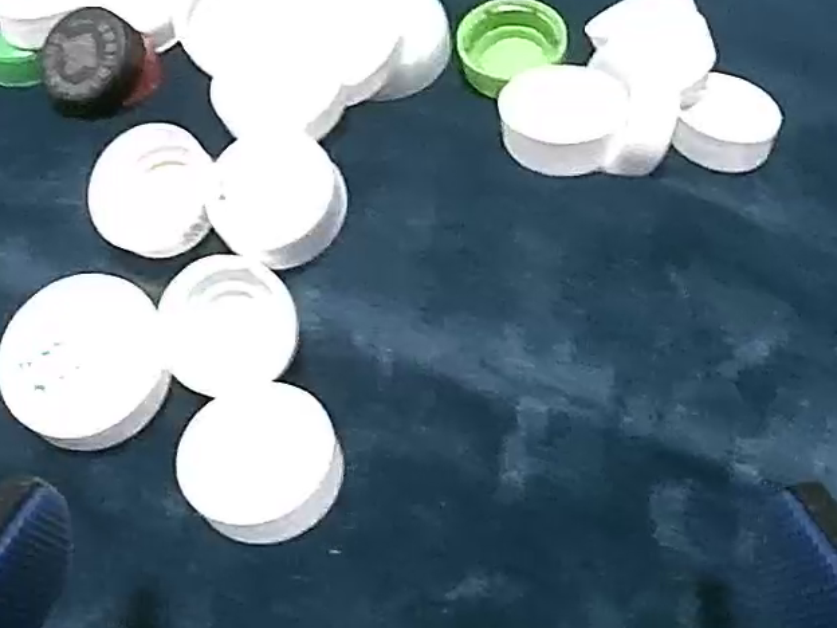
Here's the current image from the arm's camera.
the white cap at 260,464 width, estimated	3.2 centimeters
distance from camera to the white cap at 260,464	15.3 centimeters
